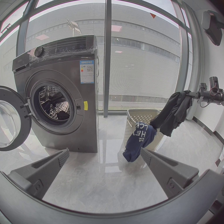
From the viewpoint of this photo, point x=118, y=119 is 1.193 m away.
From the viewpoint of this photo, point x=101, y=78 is 1.019 m away.
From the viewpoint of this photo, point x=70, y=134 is 0.491 m away.
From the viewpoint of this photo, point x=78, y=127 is 0.471 m away.
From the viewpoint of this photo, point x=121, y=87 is 1.194 m away.
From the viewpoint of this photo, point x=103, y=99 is 1.074 m away.
